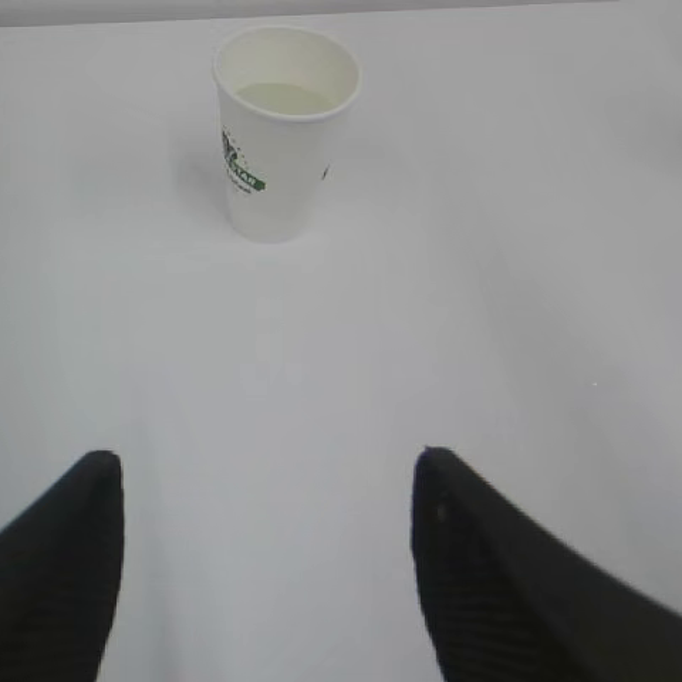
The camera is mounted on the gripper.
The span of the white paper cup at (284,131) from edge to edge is 7.0 centimeters.
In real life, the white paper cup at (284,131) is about 12.6 centimeters long.
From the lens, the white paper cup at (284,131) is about 38.3 centimeters away.
